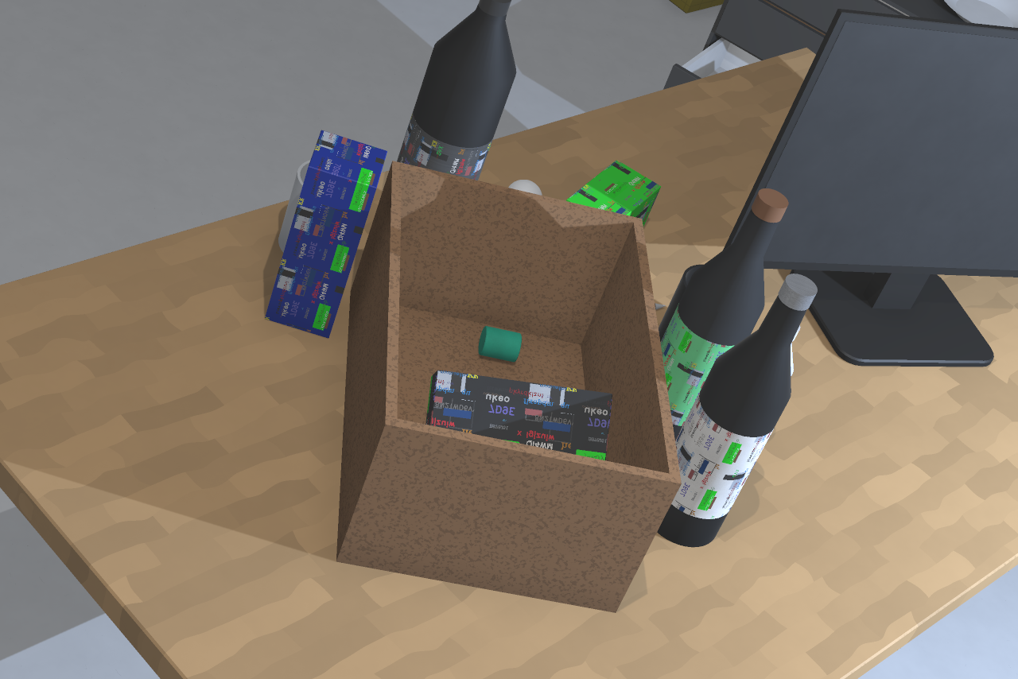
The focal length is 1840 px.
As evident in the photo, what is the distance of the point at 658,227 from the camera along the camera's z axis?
7.112ft

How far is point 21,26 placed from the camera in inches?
131.52

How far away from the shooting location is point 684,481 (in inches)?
67.82

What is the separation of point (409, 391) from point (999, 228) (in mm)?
749

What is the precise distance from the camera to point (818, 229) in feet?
6.621

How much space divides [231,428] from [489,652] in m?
0.324

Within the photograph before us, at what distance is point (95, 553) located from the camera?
153.8 cm

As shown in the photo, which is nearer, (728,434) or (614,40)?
(728,434)

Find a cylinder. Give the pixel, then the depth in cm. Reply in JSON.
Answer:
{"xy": [499, 343], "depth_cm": 186.7}

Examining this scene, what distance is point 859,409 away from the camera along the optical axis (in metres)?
2.016

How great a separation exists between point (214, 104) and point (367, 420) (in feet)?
6.067

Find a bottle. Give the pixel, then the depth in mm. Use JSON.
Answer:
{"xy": [735, 419], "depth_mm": 1662}

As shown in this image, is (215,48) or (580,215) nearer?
(580,215)

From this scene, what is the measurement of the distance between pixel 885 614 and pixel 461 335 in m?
0.507

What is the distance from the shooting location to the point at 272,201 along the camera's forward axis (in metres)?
3.171

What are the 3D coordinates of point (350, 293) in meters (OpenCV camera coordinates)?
(-0.164, -0.047, 1.900)

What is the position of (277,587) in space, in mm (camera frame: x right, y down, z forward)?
(-198, 212, 1570)

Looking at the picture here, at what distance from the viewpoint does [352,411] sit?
1.707 metres

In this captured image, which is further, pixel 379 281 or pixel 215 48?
pixel 215 48
